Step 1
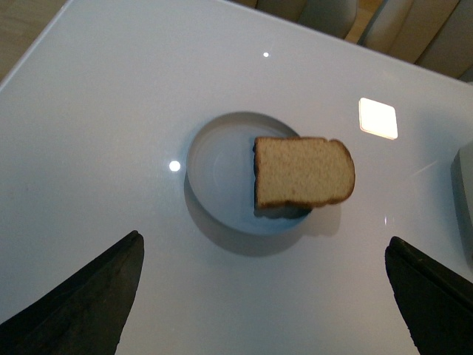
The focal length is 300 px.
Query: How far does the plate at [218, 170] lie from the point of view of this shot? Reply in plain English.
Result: Looks like 41.5 cm.
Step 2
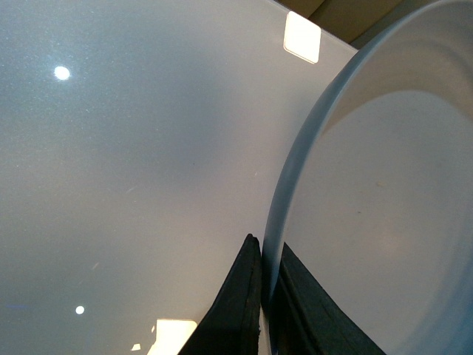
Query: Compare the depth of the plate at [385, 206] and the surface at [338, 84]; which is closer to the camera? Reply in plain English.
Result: Closer: the surface at [338, 84]
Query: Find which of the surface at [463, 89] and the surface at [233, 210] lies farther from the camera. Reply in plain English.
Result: The surface at [233, 210] is the more distant one.
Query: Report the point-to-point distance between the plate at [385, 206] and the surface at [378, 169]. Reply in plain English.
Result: Roughly 2.0 cm.
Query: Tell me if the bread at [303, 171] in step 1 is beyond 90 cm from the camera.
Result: No.
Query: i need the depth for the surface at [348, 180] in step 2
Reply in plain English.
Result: Close to 12.4 cm.
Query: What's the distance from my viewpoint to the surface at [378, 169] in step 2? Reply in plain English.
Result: Estimated at 13.3 cm.
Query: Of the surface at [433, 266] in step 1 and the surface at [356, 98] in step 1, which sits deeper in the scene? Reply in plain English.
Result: Farther: the surface at [356, 98] in step 1
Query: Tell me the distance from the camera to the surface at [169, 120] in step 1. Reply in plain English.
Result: About 43.9 cm from the camera.
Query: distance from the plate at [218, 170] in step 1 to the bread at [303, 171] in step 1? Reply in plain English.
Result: Approximately 11.8 cm.
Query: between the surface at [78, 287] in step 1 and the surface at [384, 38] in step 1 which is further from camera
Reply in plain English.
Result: It would be the surface at [384, 38] in step 1.
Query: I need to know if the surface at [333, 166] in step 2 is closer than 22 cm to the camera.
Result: Yes.
